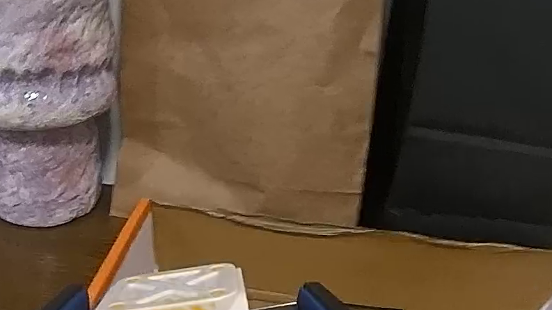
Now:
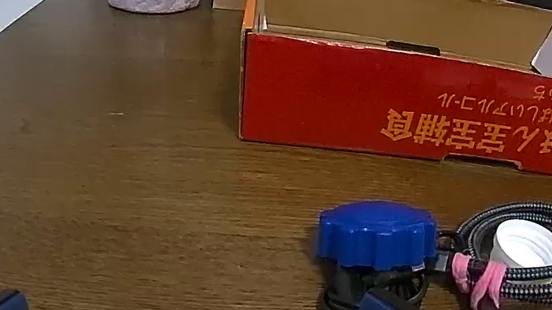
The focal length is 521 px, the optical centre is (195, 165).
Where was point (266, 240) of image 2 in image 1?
out of view
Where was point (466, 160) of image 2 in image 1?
out of view
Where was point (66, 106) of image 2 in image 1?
out of view
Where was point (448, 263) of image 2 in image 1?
out of view
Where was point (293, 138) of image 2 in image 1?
out of view
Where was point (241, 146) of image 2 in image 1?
out of view
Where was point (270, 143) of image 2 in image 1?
out of view
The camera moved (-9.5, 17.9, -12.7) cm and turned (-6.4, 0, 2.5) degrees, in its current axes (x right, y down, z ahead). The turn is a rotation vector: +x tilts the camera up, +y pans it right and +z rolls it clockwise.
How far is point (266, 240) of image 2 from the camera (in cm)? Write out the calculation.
In image 1: out of view, so can't triangulate
Depth by eye ≈ 24.7 cm
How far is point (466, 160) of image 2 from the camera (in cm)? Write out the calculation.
In image 1: out of view, so can't triangulate
Depth by eye ≈ 30.9 cm
